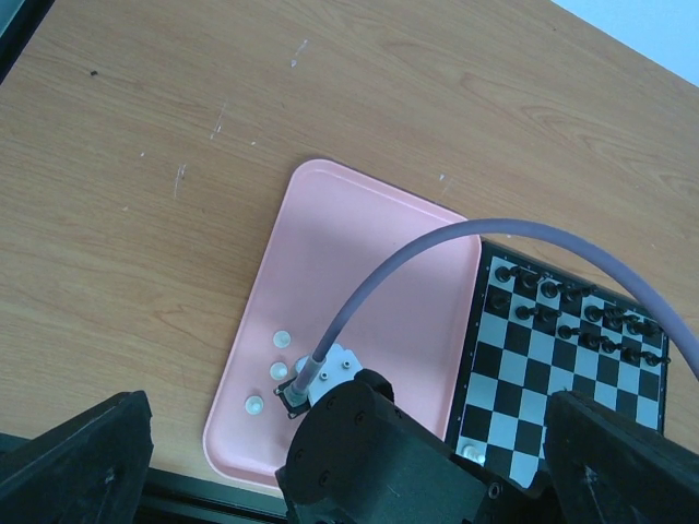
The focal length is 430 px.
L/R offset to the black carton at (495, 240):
Not in the image.
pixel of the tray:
(360, 251)
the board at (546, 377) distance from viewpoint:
18.0 inches.
